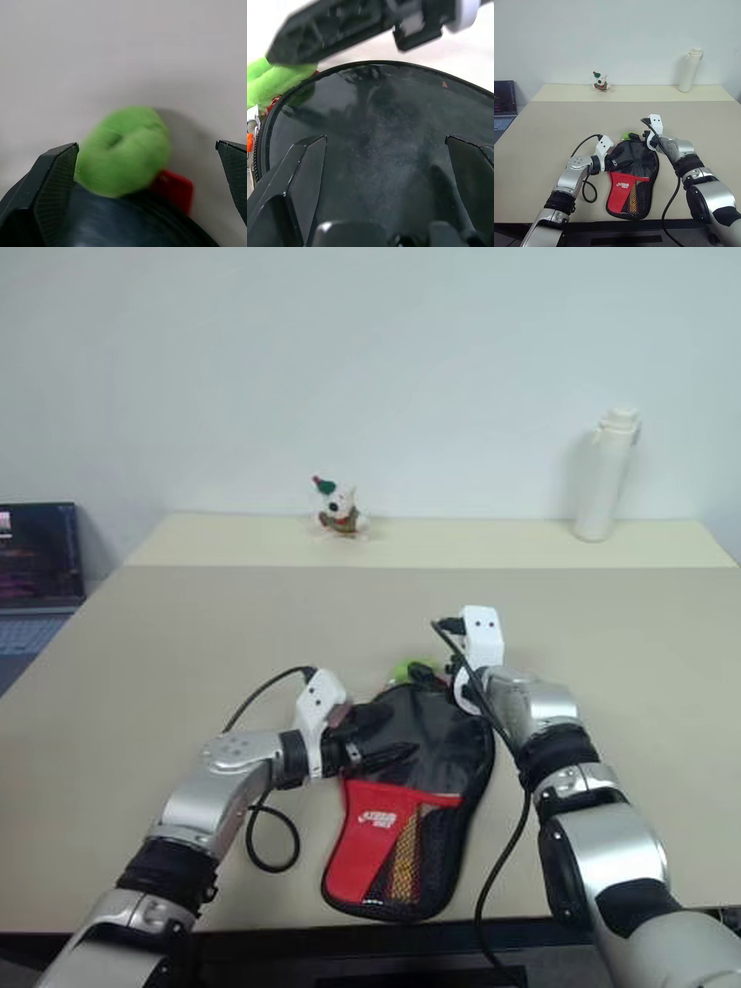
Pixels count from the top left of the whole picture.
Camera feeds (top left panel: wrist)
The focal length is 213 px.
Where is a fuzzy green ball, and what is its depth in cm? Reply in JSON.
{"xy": [124, 149], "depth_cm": 10.5}
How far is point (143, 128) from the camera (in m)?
0.11
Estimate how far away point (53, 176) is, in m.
0.07
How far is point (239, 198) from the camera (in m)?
0.09
